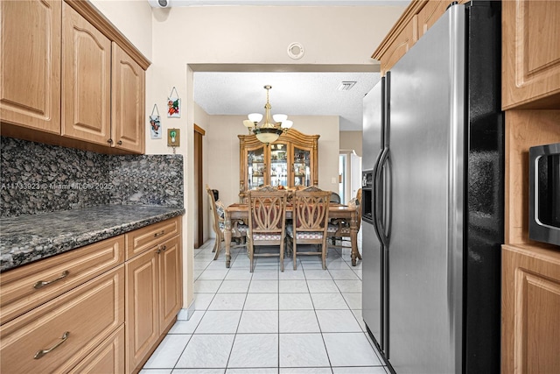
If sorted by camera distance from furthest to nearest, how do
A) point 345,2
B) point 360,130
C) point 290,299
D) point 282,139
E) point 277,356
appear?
point 360,130 > point 282,139 > point 290,299 > point 345,2 > point 277,356

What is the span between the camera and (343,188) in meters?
7.05

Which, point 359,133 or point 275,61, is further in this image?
point 359,133

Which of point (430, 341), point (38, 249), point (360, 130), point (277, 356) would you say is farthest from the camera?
point (360, 130)

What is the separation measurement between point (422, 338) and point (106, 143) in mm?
2013

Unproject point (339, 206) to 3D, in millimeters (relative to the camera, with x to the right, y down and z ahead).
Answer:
(894, 287, 3844)

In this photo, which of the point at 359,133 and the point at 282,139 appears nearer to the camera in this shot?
the point at 282,139

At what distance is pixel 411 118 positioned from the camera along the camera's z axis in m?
1.14

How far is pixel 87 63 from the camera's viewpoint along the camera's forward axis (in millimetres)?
1476

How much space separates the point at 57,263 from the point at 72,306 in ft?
0.61

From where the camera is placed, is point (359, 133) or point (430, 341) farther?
point (359, 133)

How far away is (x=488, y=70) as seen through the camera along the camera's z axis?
91 centimetres

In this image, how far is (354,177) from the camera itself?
6.80 metres

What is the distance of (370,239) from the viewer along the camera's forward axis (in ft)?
5.29

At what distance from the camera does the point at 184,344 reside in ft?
5.65

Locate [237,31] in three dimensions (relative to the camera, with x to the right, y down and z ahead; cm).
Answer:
(-34, -123, 204)

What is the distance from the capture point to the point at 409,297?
117 centimetres

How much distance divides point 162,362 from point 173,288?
0.45 m

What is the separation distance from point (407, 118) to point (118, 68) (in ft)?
5.95

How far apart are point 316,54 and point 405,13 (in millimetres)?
750

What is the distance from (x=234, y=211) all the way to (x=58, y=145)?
193cm

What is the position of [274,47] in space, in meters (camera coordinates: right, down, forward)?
(-0.05, -1.10, 2.04)

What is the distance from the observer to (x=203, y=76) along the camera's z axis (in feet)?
10.8
